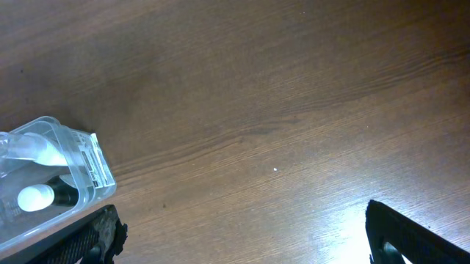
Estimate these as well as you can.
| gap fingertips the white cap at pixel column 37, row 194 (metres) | 0.304 |
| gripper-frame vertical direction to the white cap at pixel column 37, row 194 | down |
